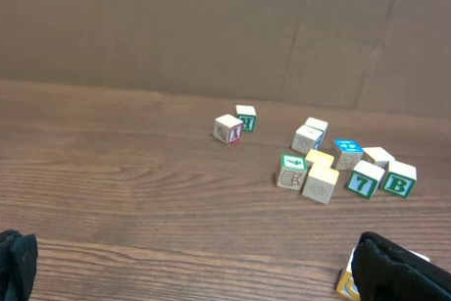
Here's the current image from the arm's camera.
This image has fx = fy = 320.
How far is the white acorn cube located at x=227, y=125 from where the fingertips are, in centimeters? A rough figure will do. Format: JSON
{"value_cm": 37}
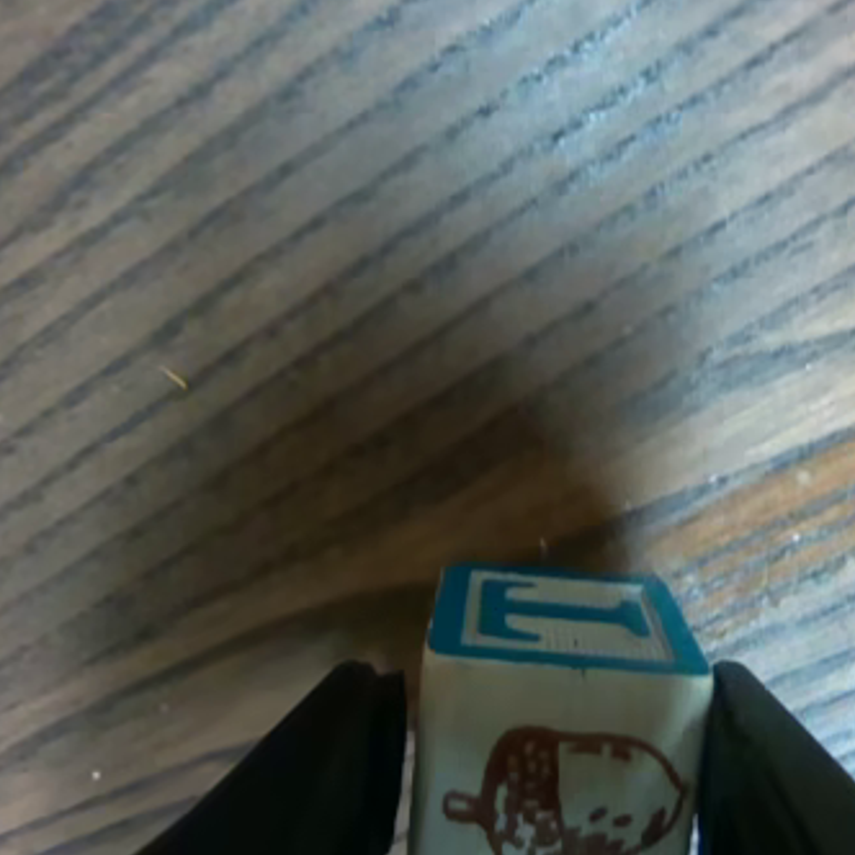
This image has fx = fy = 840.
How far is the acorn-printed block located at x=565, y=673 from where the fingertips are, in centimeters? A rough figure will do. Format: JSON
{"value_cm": 2}
